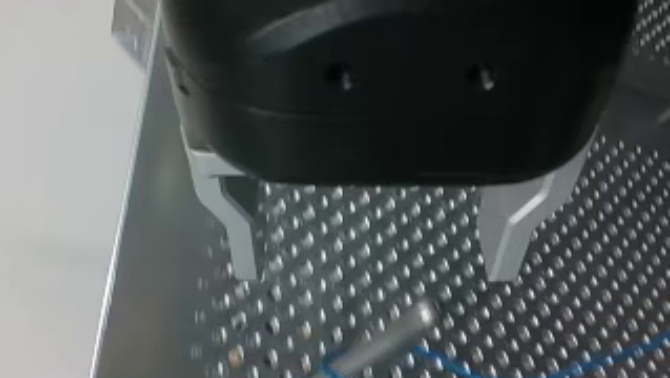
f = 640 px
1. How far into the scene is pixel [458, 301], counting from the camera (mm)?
431
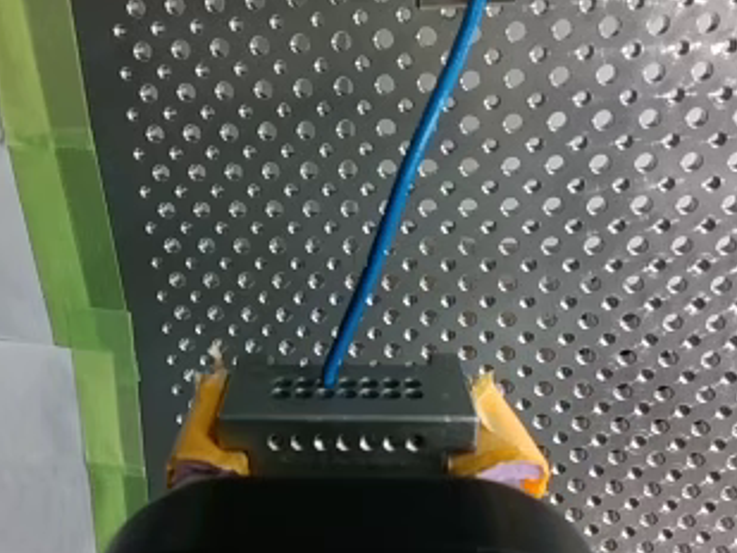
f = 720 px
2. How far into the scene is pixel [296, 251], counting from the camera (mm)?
381
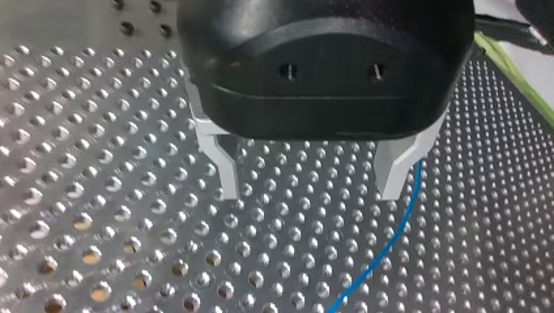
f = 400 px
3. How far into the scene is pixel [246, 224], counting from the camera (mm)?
251
